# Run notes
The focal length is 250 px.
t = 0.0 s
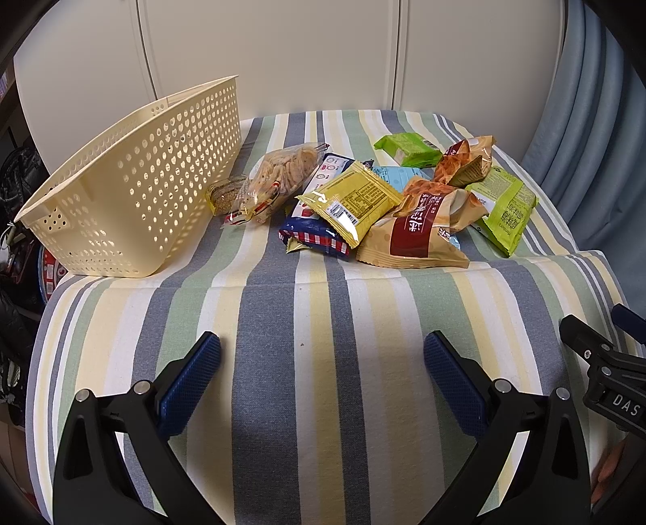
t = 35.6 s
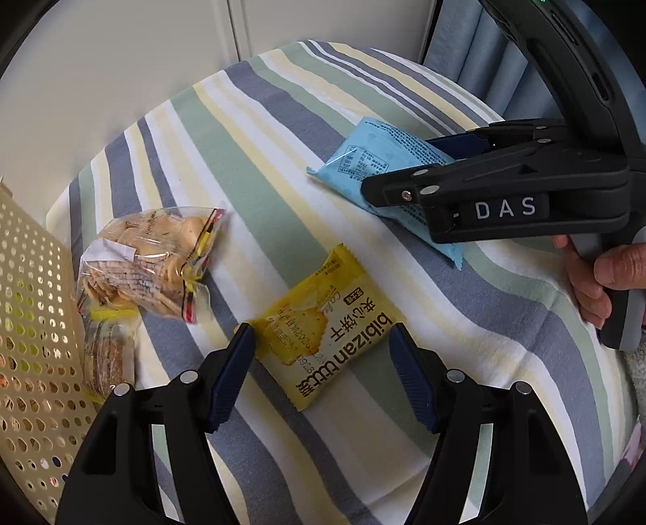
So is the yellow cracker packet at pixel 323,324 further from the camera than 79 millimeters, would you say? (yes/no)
Yes.
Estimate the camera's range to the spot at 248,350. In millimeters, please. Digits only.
101
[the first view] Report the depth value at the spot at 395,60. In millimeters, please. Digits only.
306
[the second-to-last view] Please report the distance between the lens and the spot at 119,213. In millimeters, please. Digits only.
116
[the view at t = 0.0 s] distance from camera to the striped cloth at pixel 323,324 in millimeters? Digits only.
119
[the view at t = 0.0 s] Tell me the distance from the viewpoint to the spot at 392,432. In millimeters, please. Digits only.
85
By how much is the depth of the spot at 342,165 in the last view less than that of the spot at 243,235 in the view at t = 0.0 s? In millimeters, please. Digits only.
81
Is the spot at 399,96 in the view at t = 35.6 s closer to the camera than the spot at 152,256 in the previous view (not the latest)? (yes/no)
No.
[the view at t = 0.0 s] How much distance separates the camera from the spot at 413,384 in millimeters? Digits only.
98
